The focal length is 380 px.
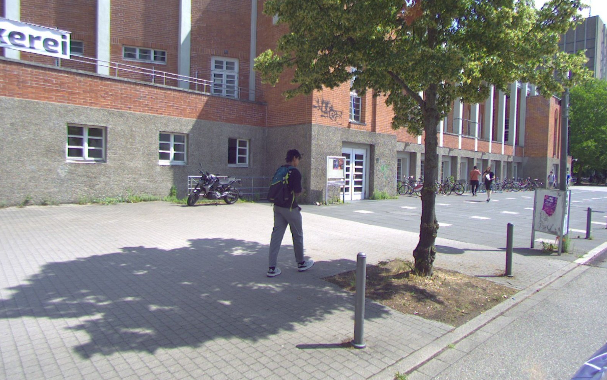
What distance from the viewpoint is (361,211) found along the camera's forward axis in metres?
13.0

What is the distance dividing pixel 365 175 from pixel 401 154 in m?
7.03

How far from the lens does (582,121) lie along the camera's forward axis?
65.3 meters

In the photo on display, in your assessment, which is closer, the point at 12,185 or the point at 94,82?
the point at 12,185

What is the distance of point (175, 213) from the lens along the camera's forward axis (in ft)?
34.8

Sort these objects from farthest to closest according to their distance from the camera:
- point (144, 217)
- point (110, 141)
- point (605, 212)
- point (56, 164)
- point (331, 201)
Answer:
point (605, 212)
point (331, 201)
point (110, 141)
point (56, 164)
point (144, 217)

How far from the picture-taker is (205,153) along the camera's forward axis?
14.9m

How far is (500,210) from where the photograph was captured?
50.5 feet

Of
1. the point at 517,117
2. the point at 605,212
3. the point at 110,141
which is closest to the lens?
the point at 110,141

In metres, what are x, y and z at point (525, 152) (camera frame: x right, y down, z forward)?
(21.99, -3.59, 38.30)

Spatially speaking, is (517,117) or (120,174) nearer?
(120,174)

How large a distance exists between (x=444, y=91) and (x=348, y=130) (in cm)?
1037

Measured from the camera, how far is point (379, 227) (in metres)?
9.92

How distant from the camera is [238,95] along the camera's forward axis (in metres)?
17.1

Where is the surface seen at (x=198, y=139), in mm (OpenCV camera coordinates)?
(-4102, -1922, 14689)

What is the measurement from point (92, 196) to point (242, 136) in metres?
6.25

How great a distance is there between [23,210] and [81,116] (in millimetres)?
3338

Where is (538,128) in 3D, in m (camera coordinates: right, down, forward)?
(23.15, -5.90, 37.90)

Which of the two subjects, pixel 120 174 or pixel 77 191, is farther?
pixel 120 174

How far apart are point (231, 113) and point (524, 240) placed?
11282mm

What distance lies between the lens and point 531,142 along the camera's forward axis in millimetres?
38443

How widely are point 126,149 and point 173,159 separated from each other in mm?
3444

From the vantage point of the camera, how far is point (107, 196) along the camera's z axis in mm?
12404
